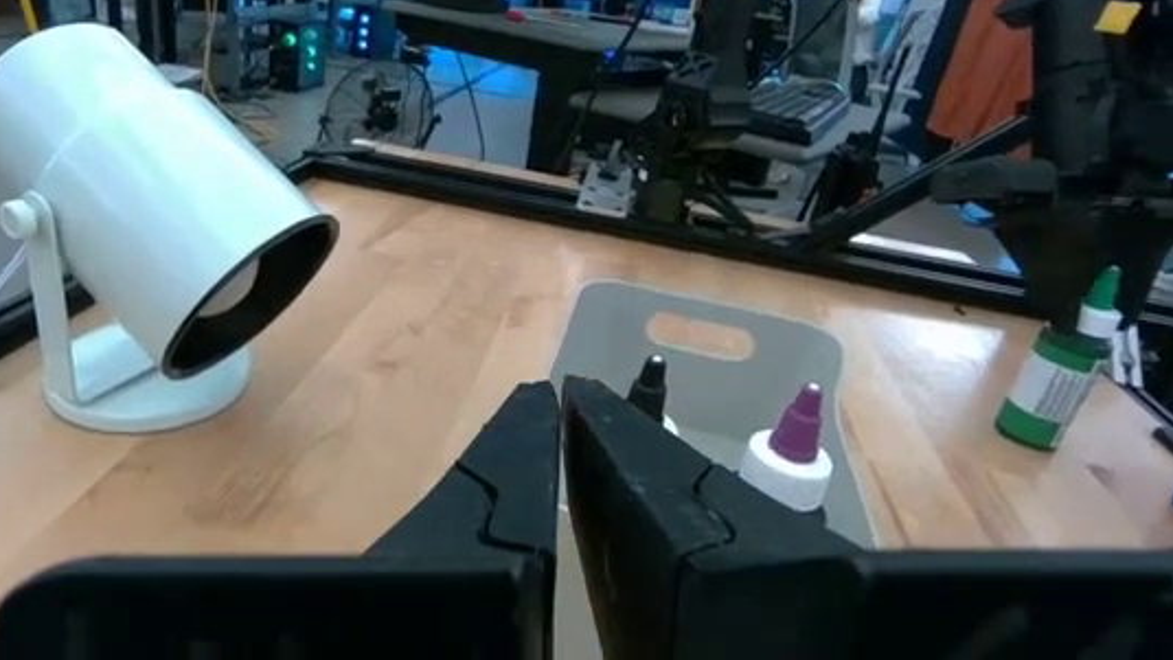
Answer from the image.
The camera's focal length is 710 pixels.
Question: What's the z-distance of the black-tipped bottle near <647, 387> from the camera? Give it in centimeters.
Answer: 24 cm

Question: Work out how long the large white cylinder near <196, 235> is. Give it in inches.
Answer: 7 in

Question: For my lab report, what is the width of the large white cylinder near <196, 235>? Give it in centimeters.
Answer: 10 cm

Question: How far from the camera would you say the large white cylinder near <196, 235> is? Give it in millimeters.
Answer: 307 mm

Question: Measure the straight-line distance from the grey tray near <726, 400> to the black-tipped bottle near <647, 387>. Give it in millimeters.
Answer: 195 mm

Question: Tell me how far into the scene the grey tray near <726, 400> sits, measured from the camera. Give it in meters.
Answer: 0.41 m

